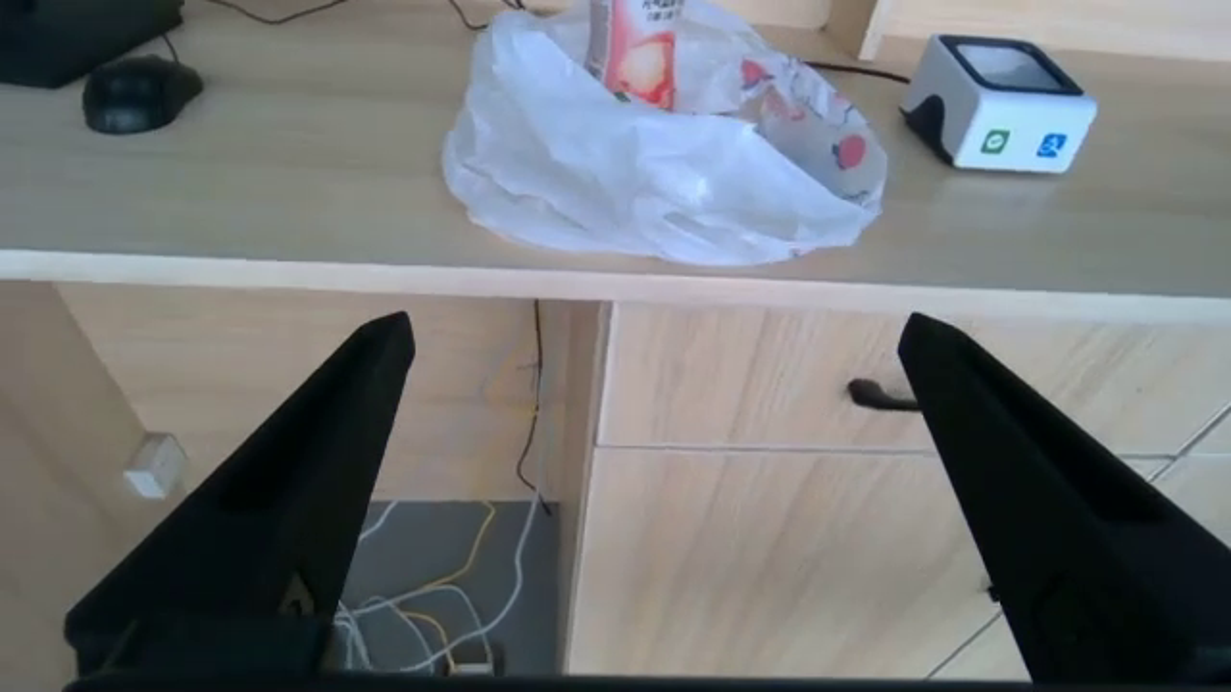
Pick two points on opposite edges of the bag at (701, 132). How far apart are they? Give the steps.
Real size ~ 27.2 cm
Edge pixels: (463, 108), (882, 151)
Size in the image = sqrt((882 - 463)**2 + (151 - 108)**2) = 421 px
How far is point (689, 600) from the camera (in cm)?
62.4
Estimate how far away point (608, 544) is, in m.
0.54
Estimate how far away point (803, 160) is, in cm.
45.6
